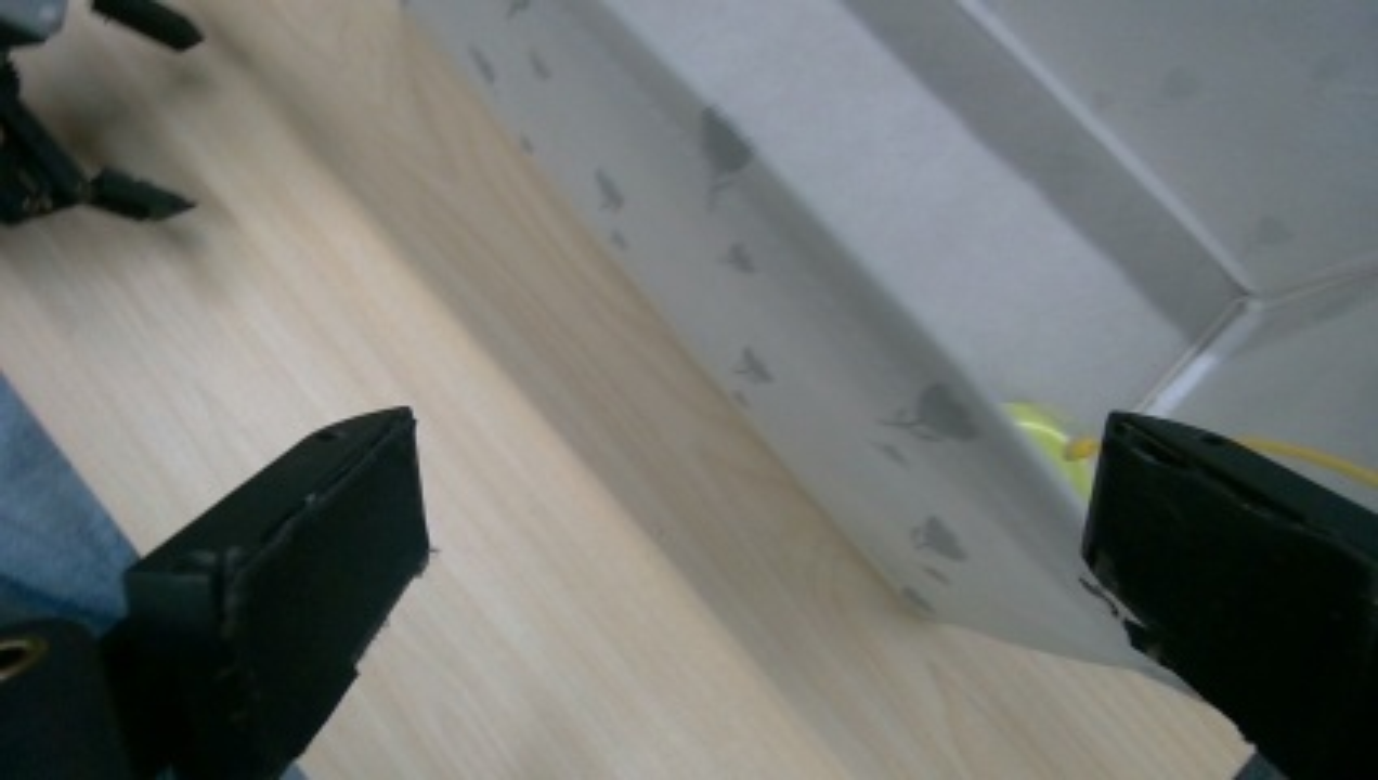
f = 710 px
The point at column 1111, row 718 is 0.0cm above the tabletop.
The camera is 36.6cm above the tabletop.
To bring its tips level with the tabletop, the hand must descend 25.5cm.
